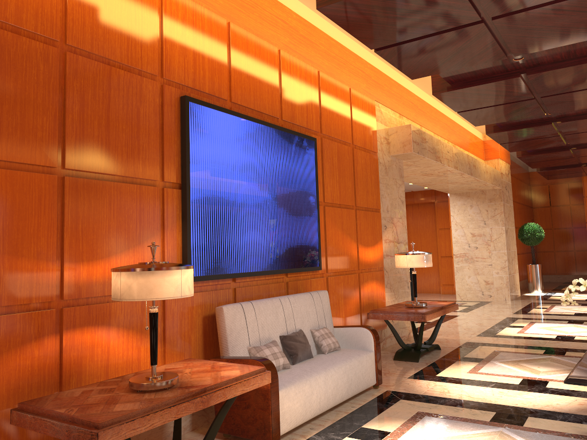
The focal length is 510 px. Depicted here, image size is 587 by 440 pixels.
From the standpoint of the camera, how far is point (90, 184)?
3268 mm

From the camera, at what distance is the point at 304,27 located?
5.80m

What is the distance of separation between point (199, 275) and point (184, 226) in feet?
1.33

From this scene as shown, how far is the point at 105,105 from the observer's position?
3.42 m

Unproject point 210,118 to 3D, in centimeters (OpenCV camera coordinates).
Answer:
(-69, -67, 421)

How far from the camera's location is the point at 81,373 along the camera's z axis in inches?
122

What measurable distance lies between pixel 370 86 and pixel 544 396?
4.46m

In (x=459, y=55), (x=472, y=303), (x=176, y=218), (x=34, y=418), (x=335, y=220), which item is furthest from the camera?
(x=472, y=303)

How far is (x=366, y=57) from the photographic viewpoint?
723cm

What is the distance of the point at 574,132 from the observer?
8.98 metres

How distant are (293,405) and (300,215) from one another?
206 cm

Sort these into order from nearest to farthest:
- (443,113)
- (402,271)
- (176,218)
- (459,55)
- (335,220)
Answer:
1. (176,218)
2. (459,55)
3. (335,220)
4. (402,271)
5. (443,113)

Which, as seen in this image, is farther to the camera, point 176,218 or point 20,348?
point 176,218

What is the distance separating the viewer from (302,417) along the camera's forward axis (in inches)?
147

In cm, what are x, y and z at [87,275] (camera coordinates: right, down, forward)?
(-129, 48, 320)

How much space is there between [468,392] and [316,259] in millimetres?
1924

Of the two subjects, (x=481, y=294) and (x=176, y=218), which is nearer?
(x=176, y=218)

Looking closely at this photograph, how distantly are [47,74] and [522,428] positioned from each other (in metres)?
4.02

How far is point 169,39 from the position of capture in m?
3.97

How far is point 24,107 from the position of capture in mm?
2952

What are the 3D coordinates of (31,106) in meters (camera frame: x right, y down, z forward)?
(-1.54, -0.55, 2.99)

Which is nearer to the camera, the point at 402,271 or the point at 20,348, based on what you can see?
the point at 20,348

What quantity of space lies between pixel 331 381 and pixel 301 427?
1.43 ft
